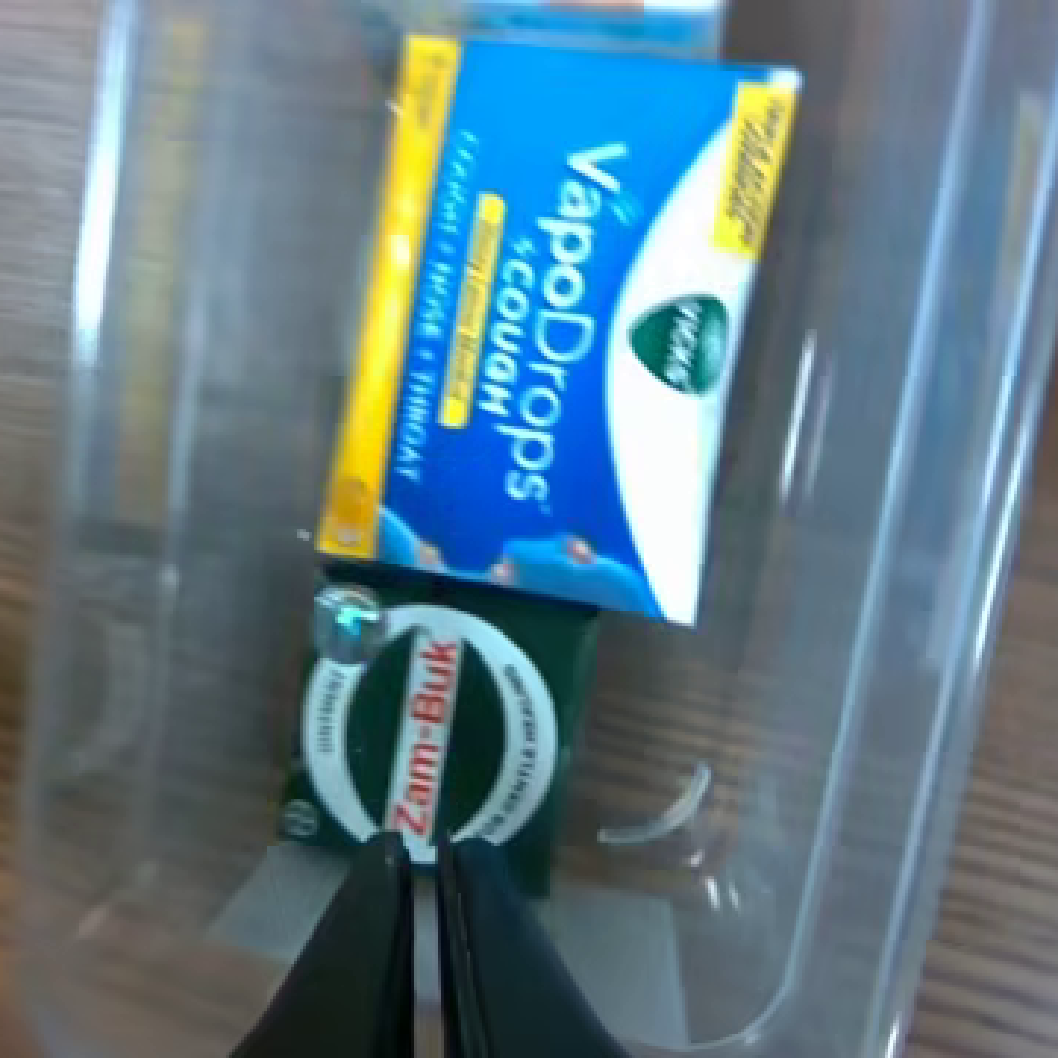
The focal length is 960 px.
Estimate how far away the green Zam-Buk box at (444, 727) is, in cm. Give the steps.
Real size ≈ 5.8 cm
Opposite edges: (303, 699), (569, 752)
Size in the image = √((569 - 303)² + (752 - 699)²) = 271 px
Depth = focal length × real size / size in the image = 960 × 5.8 / 271 = 20.5 cm
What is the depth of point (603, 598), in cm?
19.2
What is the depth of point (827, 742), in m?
0.22
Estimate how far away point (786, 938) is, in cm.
22.4
